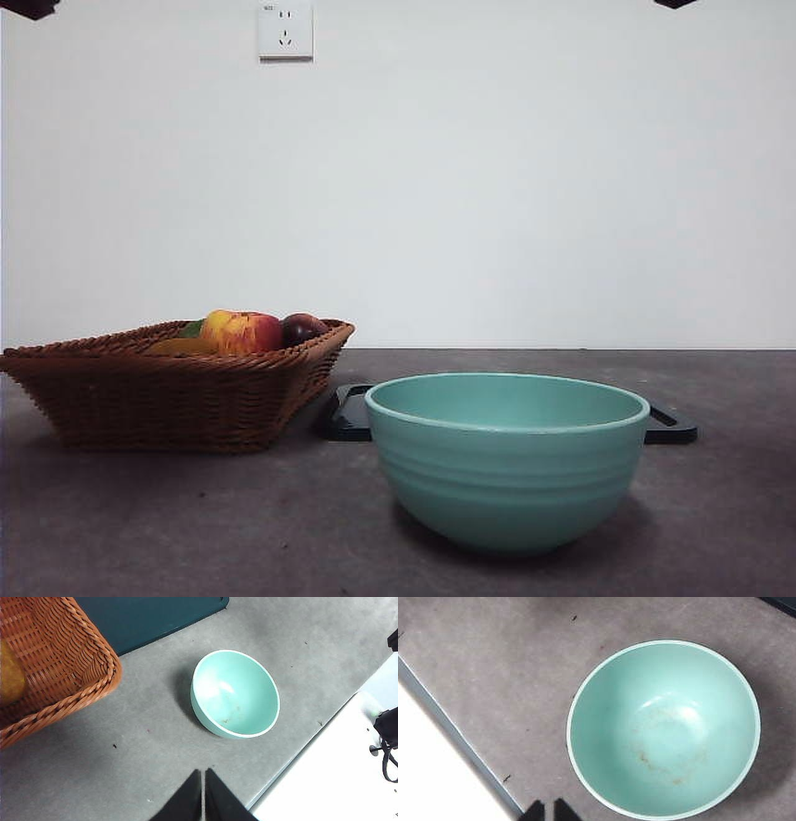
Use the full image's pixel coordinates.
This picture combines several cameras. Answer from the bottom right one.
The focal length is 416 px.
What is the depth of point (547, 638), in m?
0.390
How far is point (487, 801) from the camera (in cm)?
35.5
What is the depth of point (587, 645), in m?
0.371
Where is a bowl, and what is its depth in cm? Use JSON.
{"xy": [665, 729], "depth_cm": 31.7}
